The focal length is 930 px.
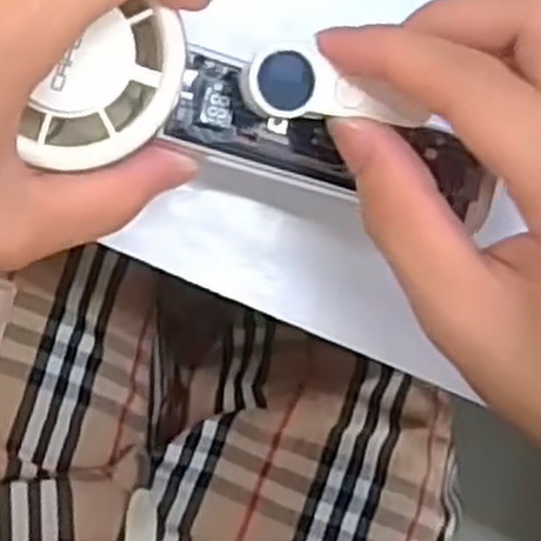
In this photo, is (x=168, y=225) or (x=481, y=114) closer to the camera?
(x=481, y=114)

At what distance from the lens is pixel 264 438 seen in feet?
1.60

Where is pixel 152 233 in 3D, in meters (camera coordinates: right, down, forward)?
(-0.036, -0.012, 0.290)

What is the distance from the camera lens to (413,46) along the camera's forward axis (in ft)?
0.70

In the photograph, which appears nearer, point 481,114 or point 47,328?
point 481,114

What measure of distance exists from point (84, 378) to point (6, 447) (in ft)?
0.16

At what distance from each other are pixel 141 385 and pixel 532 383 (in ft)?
1.03

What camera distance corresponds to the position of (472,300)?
219 mm

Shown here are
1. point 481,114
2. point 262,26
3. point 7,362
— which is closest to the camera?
point 481,114

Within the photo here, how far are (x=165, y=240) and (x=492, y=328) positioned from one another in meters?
0.11

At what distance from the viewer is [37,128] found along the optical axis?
0.23 metres

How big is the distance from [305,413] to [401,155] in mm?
276

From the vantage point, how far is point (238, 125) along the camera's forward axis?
0.831ft

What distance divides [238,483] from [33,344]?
12.3cm

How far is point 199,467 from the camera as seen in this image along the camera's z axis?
0.49 m

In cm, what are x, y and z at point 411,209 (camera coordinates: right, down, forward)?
(3.4, -1.5, 22.5)

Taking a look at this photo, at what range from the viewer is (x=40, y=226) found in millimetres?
224

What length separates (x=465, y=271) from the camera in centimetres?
21.9

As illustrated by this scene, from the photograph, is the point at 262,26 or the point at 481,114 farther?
the point at 262,26

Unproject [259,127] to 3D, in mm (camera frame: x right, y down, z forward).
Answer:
(-3, -39, 253)

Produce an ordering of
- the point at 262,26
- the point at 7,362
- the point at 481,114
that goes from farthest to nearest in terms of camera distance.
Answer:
the point at 7,362
the point at 262,26
the point at 481,114

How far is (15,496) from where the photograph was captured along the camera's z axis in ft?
1.45
